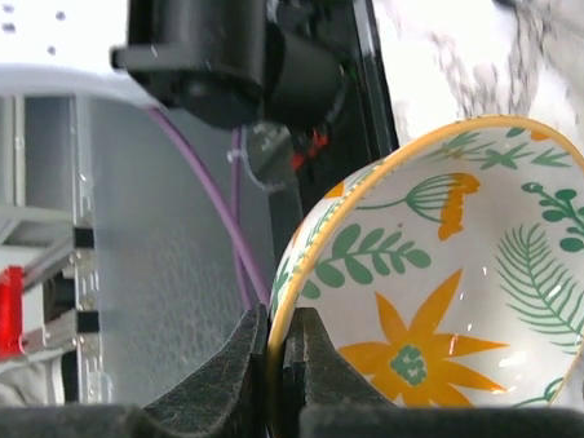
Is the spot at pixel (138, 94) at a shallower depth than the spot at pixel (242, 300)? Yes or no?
yes

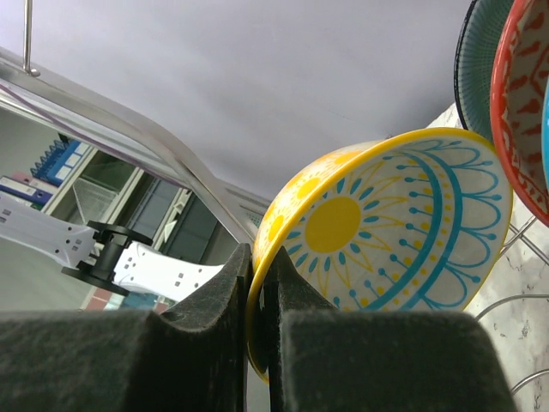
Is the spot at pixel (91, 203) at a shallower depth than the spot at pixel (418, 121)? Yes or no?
no

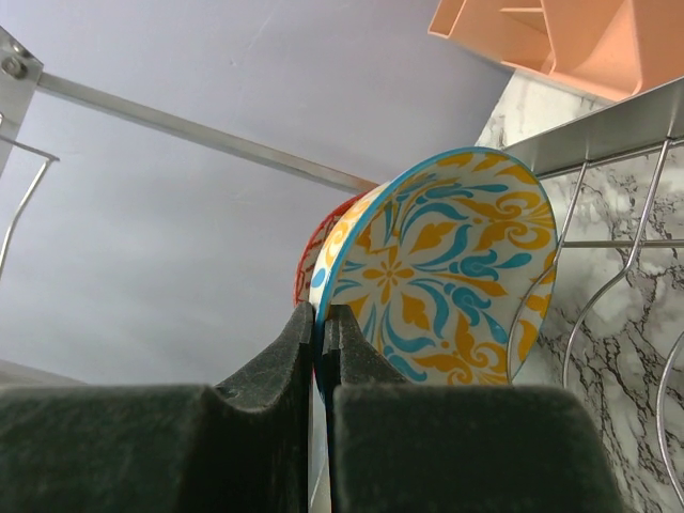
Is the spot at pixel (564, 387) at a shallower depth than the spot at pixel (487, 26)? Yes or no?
yes

